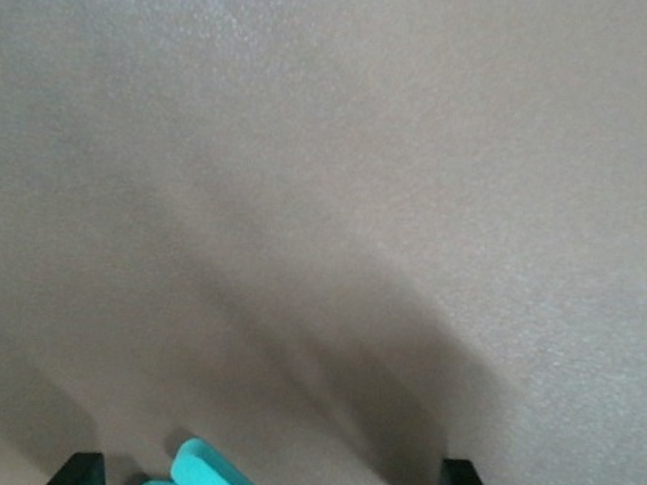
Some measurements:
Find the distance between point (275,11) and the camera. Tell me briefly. The camera sees point (275,11) at a depth of 138 mm.
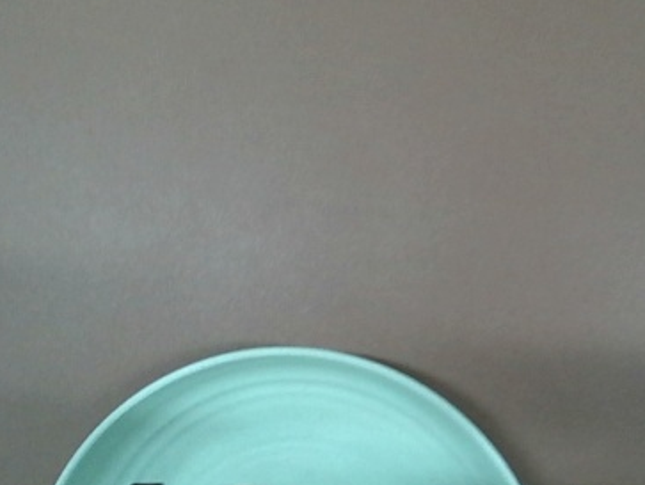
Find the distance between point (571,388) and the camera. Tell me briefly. The camera sees point (571,388) at a depth of 271 mm.
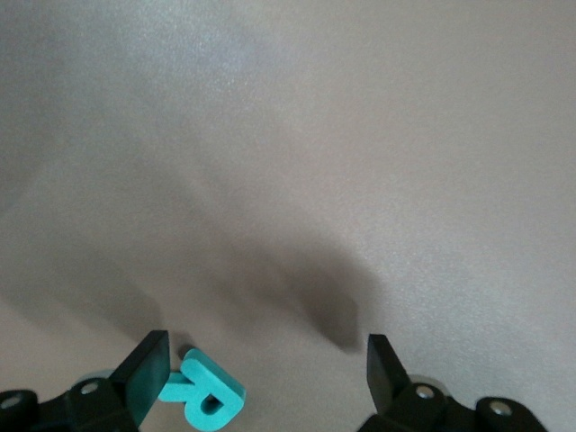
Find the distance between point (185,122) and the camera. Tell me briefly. The camera sees point (185,122) at a depth of 146 mm.
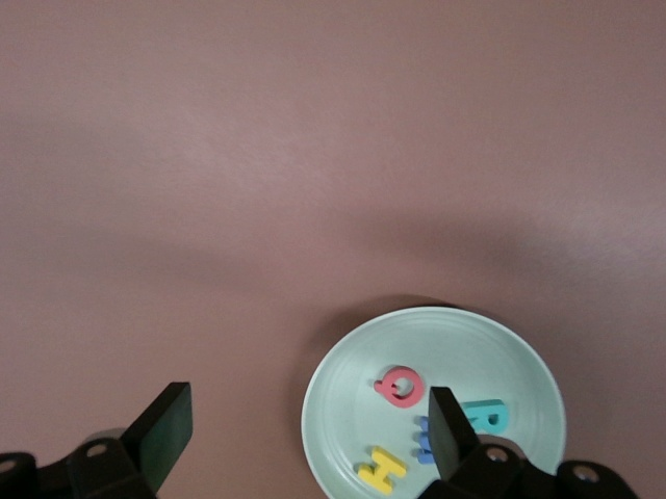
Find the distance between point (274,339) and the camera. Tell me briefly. The camera sees point (274,339) at a depth of 339 mm.
